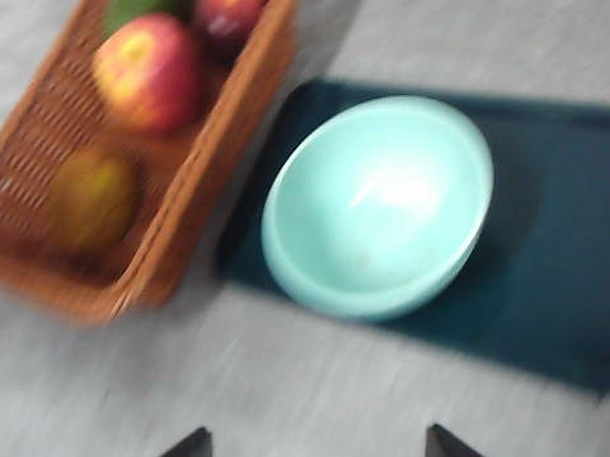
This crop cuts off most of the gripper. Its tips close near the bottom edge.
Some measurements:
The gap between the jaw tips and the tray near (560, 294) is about 23.0 centimeters.
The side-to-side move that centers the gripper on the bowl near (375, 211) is 3.8 centimeters right.
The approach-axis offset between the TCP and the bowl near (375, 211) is 25.9 centimeters.
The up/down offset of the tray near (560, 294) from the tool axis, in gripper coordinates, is 3.4 centimeters down.
